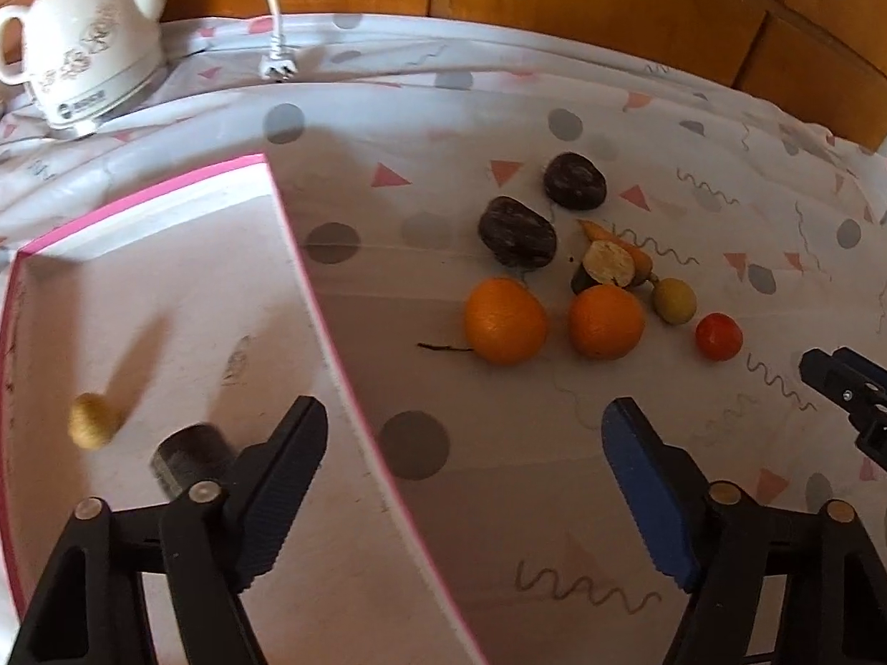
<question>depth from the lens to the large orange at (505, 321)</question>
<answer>19.2cm</answer>
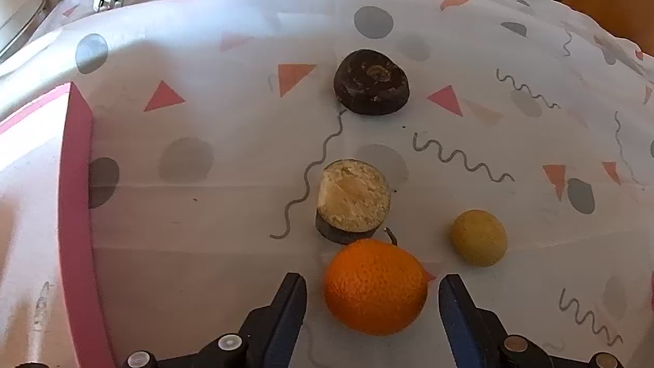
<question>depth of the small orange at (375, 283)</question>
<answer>10.5cm</answer>
